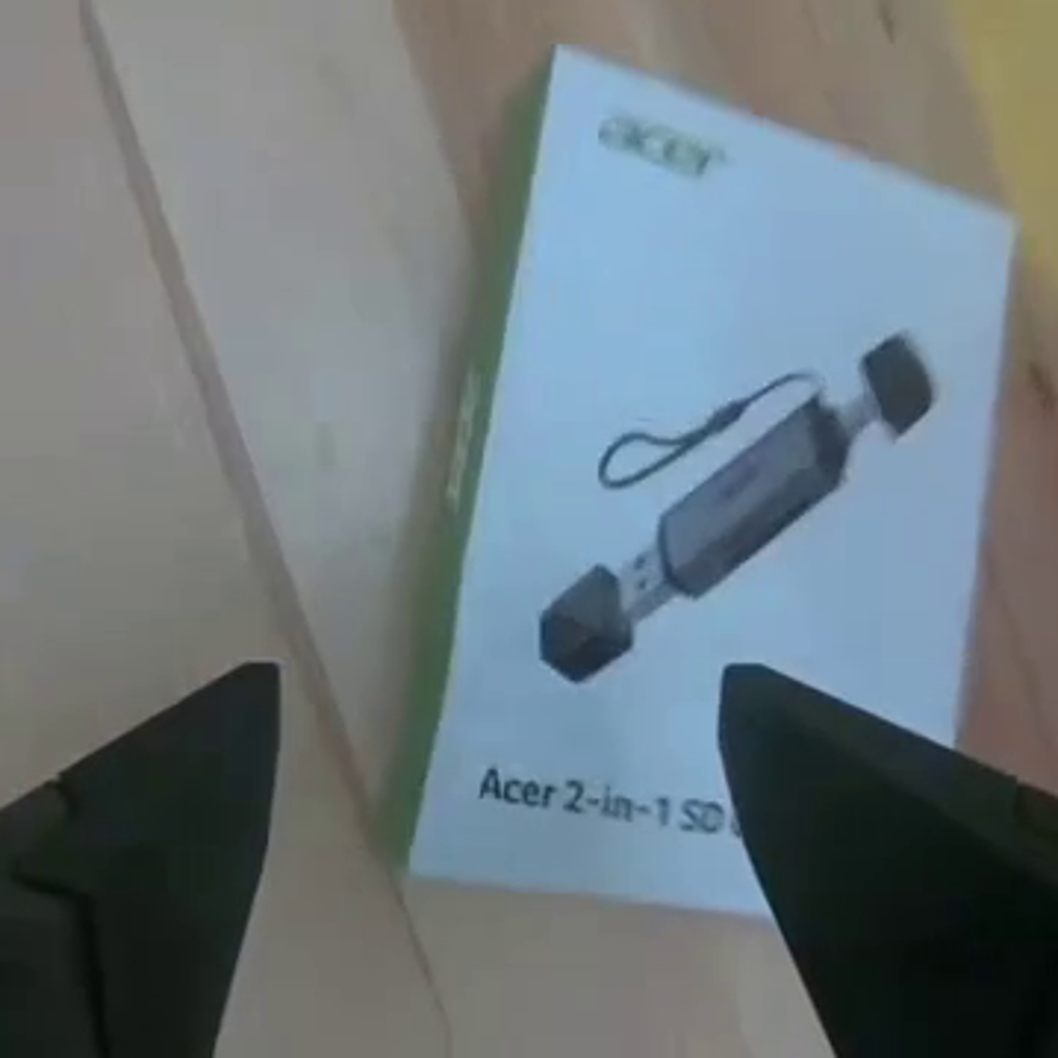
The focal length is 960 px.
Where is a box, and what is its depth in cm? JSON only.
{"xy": [714, 496], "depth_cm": 13.6}
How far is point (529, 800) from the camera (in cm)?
12.5
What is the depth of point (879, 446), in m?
0.14
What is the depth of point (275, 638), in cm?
13.5
